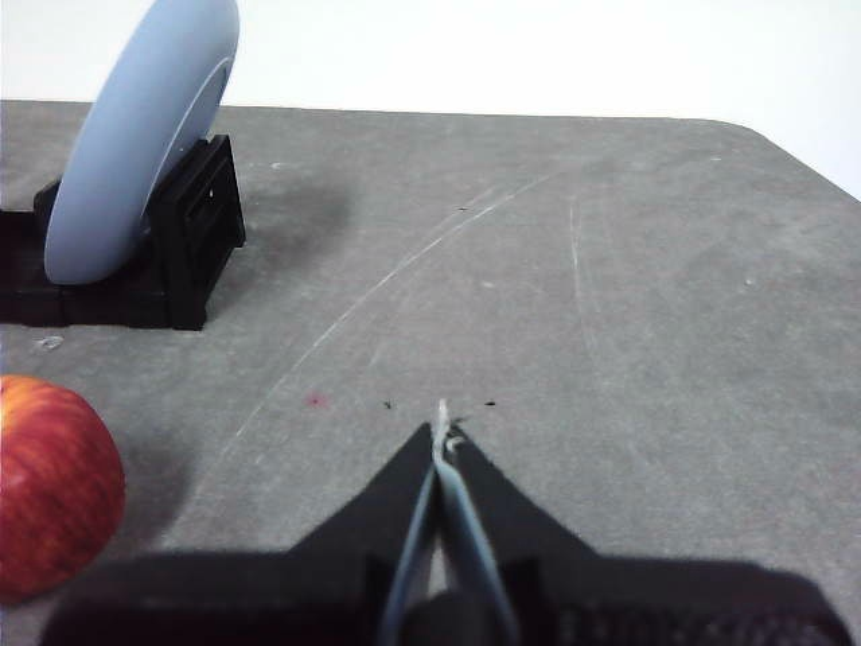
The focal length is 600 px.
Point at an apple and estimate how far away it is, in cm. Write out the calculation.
Location: (61, 467)
Edge pixels: (62, 388), (62, 580)
Span in the image = 580 - 388 = 192 px
Physical span: about 6.5 cm
Distance from the camera = focal length * physical span / span in the image = 600 * 6.5 / 192 = 20.3 cm
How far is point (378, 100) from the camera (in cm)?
71.8
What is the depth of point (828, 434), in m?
0.30
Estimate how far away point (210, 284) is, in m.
0.38
